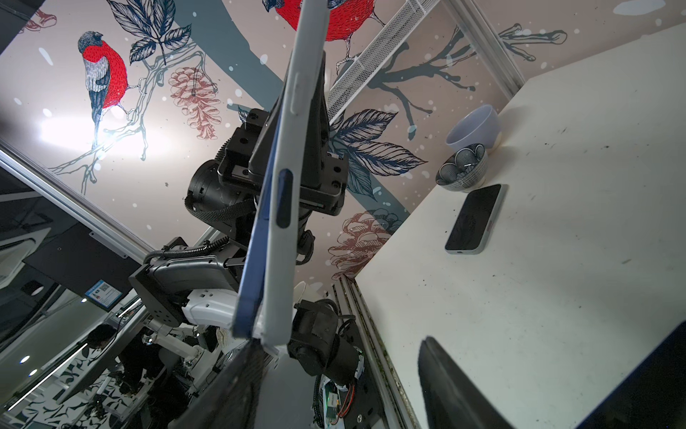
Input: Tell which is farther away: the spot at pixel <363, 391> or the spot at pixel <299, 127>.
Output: The spot at pixel <363, 391>.
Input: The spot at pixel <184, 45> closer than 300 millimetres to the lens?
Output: No.
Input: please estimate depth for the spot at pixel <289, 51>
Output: 618 millimetres.
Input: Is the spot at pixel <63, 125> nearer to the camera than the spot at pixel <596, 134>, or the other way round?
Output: The spot at pixel <596, 134>.
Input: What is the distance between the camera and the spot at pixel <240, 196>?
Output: 250 millimetres.
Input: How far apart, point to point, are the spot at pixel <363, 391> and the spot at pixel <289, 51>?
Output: 715 millimetres.
